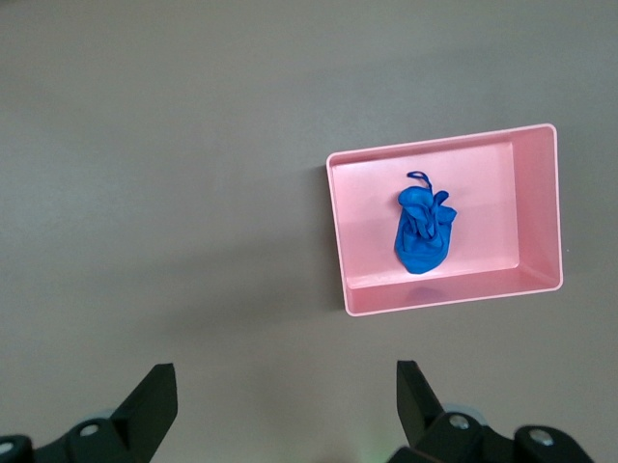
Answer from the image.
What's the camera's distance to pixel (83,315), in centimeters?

66.5 cm.

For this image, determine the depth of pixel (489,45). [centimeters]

58.1 cm.

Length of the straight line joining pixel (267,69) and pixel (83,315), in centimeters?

53.7 cm.

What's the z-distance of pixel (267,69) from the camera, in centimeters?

59.4 cm.

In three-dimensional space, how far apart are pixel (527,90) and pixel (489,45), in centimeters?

9.4 cm.

